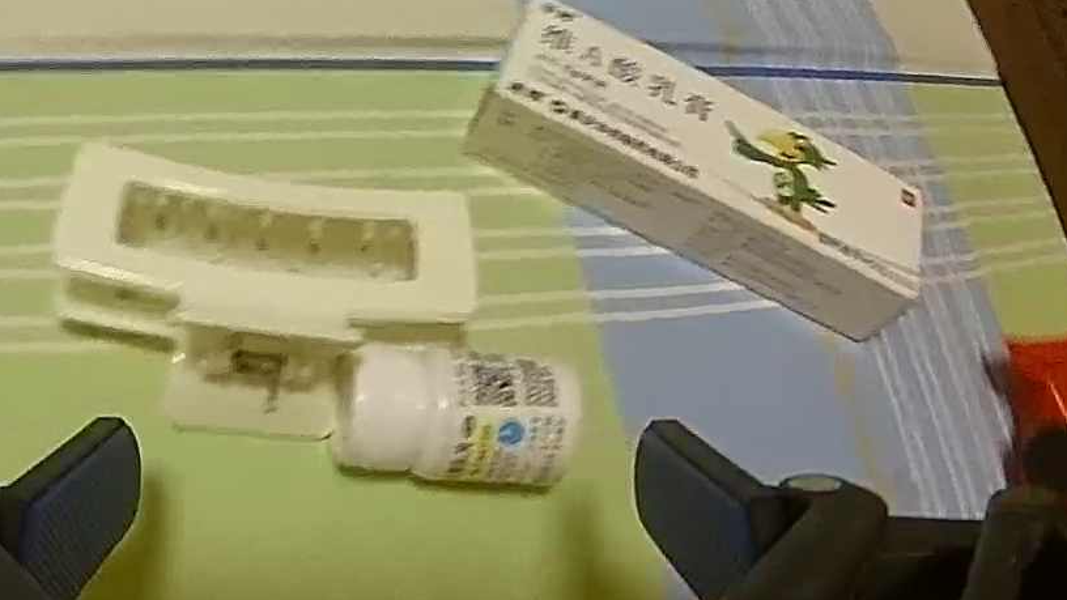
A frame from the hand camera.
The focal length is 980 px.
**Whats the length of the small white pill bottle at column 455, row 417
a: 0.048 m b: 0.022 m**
a

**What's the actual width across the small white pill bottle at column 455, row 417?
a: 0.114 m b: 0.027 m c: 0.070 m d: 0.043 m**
b

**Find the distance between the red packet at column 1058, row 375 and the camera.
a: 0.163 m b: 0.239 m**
b

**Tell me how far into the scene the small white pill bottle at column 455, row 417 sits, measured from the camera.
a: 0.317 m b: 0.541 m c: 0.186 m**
c

